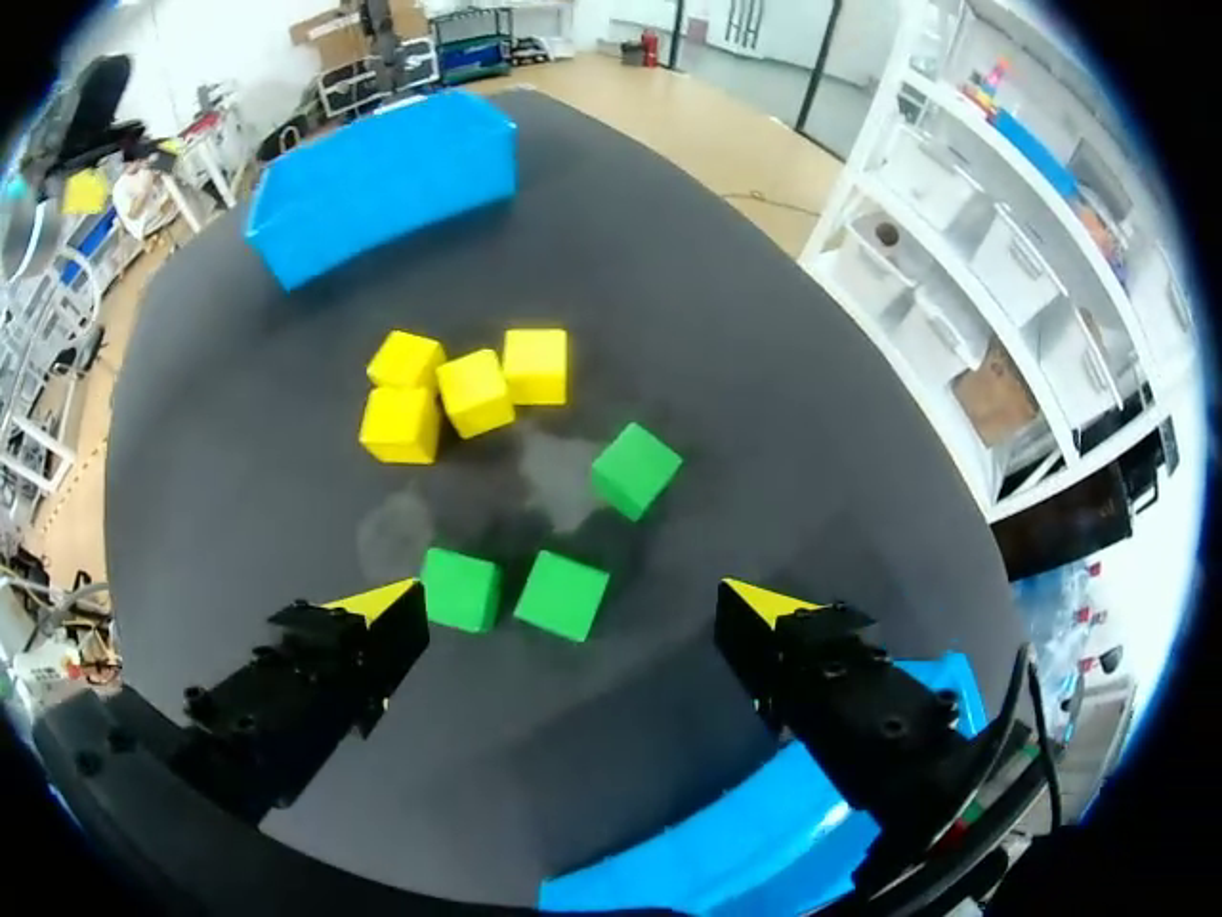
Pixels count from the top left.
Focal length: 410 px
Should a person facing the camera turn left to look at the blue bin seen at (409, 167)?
no
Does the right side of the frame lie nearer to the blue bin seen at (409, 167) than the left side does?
no
